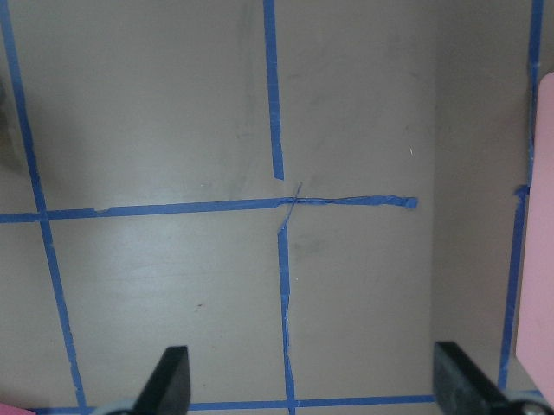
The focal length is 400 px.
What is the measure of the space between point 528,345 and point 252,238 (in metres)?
0.302

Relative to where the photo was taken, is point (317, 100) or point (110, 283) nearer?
point (317, 100)

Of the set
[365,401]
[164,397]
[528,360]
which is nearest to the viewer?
[164,397]

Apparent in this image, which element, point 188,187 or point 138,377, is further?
point 138,377

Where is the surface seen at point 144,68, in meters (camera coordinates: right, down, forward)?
(-0.129, -0.127, 0.373)

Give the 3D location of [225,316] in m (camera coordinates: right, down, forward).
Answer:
(-0.062, 0.121, 0.436)

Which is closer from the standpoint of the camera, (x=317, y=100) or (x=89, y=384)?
(x=317, y=100)

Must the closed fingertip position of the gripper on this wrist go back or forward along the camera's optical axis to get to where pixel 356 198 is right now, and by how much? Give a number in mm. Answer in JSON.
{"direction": "forward", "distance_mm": 240}

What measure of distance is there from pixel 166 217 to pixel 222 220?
0.057 meters

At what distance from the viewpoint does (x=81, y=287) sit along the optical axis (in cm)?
43.3

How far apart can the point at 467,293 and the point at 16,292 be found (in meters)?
0.488

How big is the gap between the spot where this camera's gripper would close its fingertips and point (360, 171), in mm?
260

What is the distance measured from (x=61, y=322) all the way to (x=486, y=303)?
1.521ft

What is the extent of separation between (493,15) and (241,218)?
0.980 ft

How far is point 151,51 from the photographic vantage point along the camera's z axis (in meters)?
0.369

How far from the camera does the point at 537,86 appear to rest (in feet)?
1.205

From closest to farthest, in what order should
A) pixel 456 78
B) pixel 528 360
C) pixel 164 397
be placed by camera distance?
1. pixel 164 397
2. pixel 456 78
3. pixel 528 360

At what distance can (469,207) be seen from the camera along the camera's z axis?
399 mm

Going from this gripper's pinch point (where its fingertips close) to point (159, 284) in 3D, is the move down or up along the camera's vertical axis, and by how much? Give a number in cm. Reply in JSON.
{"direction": "down", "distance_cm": 2.5}

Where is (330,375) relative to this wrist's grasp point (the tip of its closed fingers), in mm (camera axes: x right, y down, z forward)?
(43, 133, 292)

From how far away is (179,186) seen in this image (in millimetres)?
401

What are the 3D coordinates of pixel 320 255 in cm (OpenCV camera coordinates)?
(4.0, 5.3, 41.6)

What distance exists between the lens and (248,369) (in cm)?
45.3

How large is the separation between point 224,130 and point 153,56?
0.306 feet

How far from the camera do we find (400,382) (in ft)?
1.480

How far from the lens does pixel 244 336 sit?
17.41 inches

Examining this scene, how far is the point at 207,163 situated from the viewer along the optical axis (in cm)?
39.5
